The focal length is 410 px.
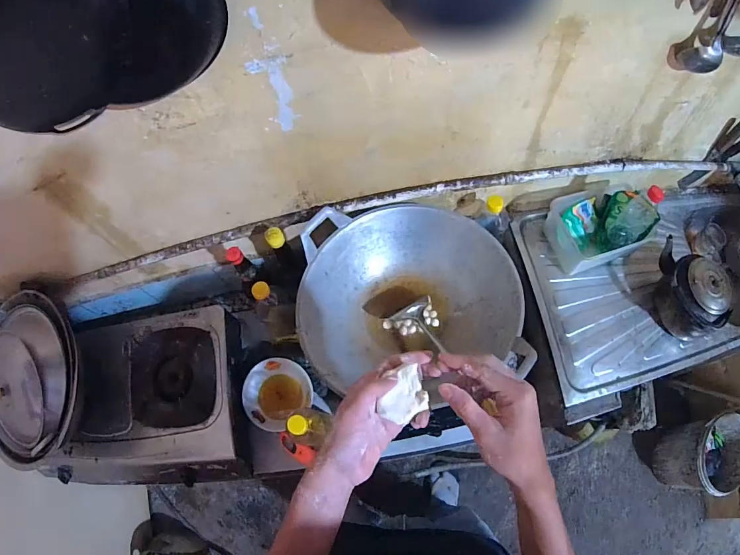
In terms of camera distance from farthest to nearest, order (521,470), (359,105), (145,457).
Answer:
(145,457) → (359,105) → (521,470)

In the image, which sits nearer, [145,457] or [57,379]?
[57,379]

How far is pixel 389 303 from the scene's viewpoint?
800mm

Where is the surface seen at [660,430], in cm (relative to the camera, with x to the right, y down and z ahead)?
(118.5, 59.8, 126.3)

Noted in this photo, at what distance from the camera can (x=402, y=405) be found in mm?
381

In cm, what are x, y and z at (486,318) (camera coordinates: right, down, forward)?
(21.0, 7.2, 71.6)

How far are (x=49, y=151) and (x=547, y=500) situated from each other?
0.795 metres

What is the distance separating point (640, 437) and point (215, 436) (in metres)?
1.562

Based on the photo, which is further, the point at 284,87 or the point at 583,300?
the point at 583,300

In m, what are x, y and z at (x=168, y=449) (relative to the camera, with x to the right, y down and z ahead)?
(-0.431, 0.353, 0.732)

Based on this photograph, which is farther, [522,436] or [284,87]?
[284,87]

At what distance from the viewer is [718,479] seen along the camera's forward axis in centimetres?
103.3

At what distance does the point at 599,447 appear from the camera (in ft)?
4.241

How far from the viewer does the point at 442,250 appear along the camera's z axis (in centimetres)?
76.9

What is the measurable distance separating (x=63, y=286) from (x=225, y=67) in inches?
26.53

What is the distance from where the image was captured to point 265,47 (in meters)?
0.445

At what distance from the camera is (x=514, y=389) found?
1.118 ft

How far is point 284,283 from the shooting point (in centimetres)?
80.4

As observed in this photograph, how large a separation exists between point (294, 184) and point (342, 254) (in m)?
0.161

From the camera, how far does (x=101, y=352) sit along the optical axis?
78.5cm

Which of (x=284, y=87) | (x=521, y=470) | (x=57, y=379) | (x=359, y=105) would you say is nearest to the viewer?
(x=521, y=470)

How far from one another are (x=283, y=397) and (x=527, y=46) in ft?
2.632

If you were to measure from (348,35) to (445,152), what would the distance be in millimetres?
296
